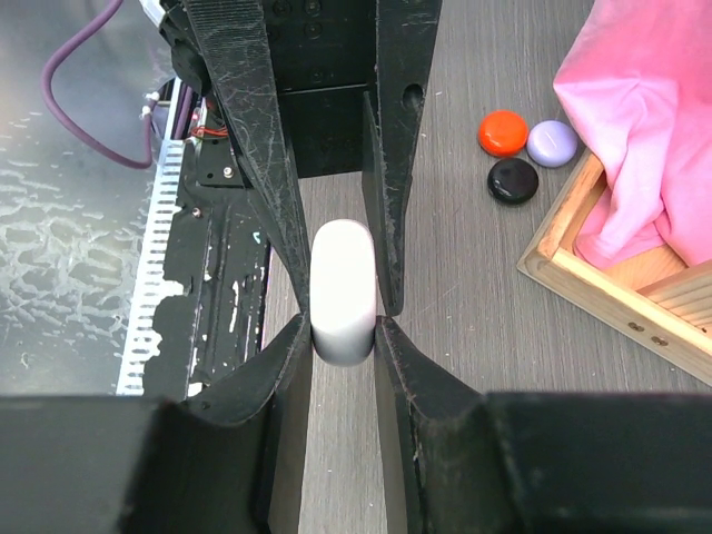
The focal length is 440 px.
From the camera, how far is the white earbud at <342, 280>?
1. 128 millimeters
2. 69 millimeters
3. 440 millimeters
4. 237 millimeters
1
